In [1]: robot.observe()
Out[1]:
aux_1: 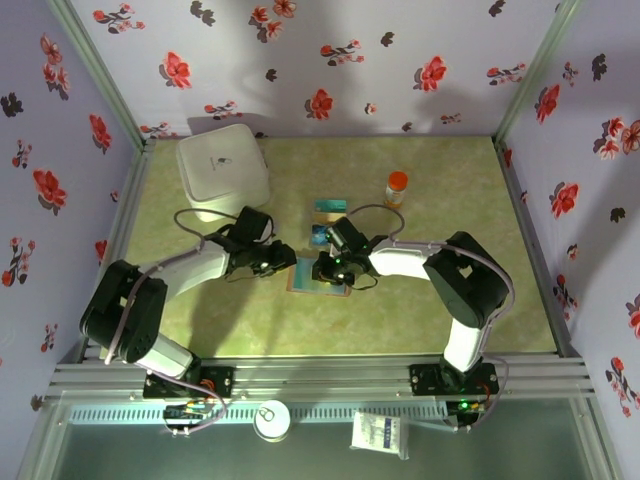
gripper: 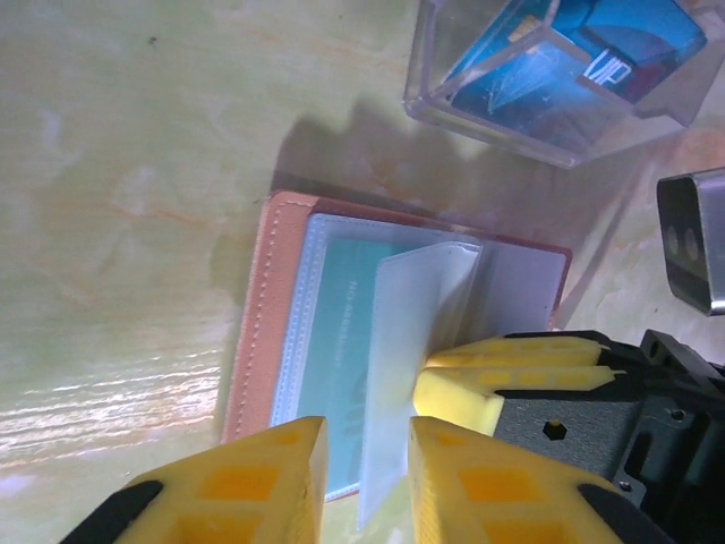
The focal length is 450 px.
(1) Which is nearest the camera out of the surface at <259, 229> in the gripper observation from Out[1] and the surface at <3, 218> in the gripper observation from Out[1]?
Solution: The surface at <3, 218> in the gripper observation from Out[1]
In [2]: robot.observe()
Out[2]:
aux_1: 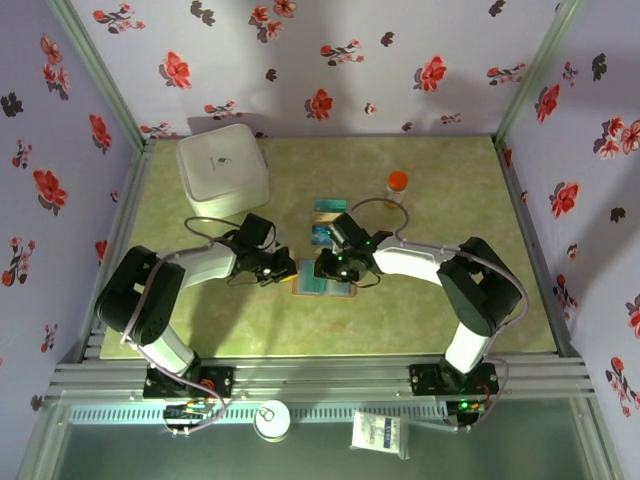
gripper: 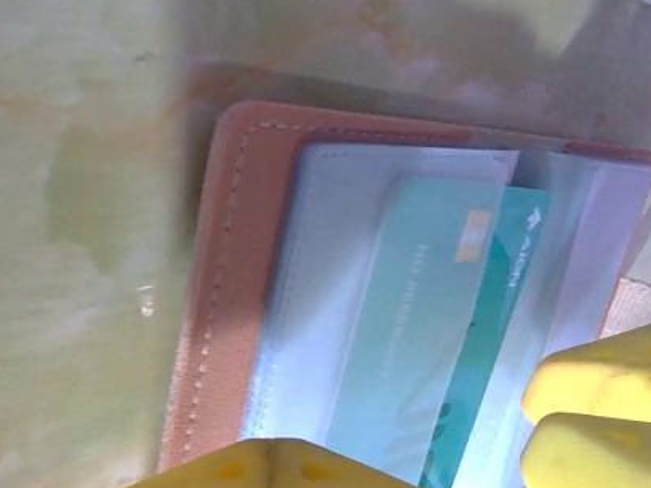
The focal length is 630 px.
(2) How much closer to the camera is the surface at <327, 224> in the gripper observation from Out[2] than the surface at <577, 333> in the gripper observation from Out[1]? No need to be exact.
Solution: 75 mm
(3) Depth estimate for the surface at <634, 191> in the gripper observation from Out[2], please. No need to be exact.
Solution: ~178 mm
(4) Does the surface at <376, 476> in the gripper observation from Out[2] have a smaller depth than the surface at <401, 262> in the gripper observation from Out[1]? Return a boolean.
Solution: True
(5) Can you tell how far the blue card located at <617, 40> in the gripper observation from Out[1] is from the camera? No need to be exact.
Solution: ~142 mm
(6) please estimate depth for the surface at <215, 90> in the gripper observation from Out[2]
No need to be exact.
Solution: ~87 mm
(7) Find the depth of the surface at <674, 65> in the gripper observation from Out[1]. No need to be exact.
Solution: ~161 mm
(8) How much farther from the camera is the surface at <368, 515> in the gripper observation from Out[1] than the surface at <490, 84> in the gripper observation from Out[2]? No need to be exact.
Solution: 44 mm
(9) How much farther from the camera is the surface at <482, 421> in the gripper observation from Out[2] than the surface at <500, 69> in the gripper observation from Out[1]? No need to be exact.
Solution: 23 mm
